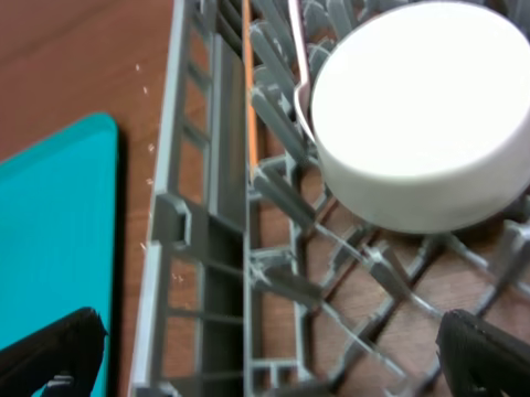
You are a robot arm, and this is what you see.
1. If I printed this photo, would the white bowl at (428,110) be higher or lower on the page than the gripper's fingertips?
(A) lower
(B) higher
(B)
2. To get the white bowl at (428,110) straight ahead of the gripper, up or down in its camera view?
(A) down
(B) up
(B)
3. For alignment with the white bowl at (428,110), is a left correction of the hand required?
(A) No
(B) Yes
(A)
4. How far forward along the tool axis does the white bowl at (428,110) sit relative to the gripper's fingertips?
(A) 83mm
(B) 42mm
(A)
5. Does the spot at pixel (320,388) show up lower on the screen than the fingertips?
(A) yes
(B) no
(A)
